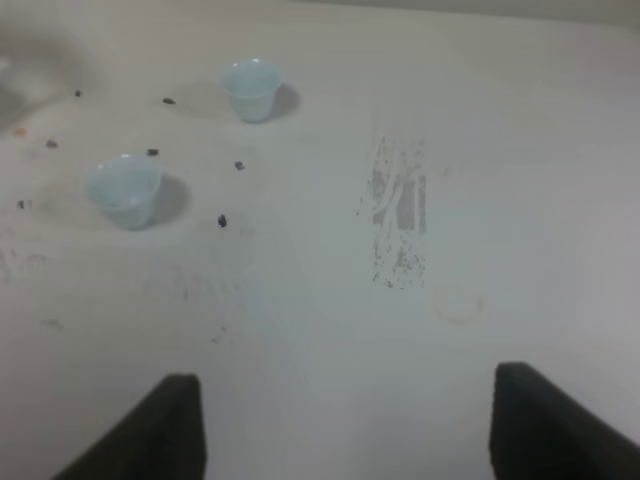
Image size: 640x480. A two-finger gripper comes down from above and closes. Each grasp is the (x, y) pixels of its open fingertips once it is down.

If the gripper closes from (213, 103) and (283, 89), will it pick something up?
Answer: Yes

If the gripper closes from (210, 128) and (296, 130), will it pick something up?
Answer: No

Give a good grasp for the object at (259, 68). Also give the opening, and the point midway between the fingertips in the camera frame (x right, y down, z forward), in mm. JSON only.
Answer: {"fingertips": [[210, 99], [292, 98]], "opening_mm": 85, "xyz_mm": [-72, -130, 527]}

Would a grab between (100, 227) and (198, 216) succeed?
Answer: No

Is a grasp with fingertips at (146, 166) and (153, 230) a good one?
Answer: Yes

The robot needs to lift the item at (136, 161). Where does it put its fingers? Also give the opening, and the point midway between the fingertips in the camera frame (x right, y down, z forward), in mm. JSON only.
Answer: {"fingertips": [[85, 221], [165, 178]], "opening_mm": 74, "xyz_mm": [-163, -20, 425]}

